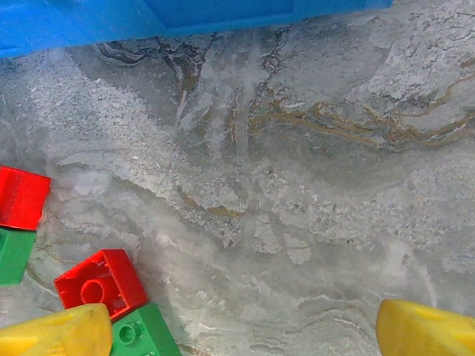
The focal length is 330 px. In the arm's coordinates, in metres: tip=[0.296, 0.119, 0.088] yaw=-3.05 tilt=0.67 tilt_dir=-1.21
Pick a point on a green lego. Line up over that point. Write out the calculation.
Green lego: at (138, 349)
Spot straight below the gripper: (274, 293)
Offset right in the picture ~ -0.062 m
Offset up in the picture ~ -0.024 m
Picture right, in the arm's axes = (cos(yaw), sin(yaw)) = (cos(-3.05), sin(-3.05)) = (-0.996, -0.091)
Picture up, in the arm's axes = (-sin(yaw), cos(yaw)) = (0.091, -0.996)
Move = offset right * picture right + offset up * picture up = -0.062 * (-0.996, -0.091) + (-0.024) * (0.091, -0.996) = (0.060, 0.030) m
Goal = tip + move = (0.296, 0.119) + (0.060, 0.030) = (0.356, 0.149) m
Distance to move = sqrt(0.060**2 + 0.030**2) = 0.067 m
Lined up before the move (within 0.02 m)? 0.067 >= 0.02, so no
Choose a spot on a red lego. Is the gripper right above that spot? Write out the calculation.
Red lego: at (100, 282)
Spot straight below the gripper: (274, 293)
Offset right in the picture ~ -0.081 m
Offset up in the picture ~ 0.006 m
Picture right, in the arm's axes = (cos(yaw), sin(yaw)) = (cos(-3.05), sin(-3.05)) = (-0.996, -0.091)
Picture up, in the arm's axes = (-sin(yaw), cos(yaw)) = (0.091, -0.996)
Move = offset right * picture right + offset up * picture up = -0.081 * (-0.996, -0.091) + 0.006 * (0.091, -0.996) = (0.081, 0.001) m
Goal = tip + move = (0.296, 0.119) + (0.081, 0.001) = (0.377, 0.120) m
Distance to move = sqrt(0.081**2 + 0.001**2) = 0.081 m
Lined up (within 0.02 m)? 0.081 >= 0.02, so no
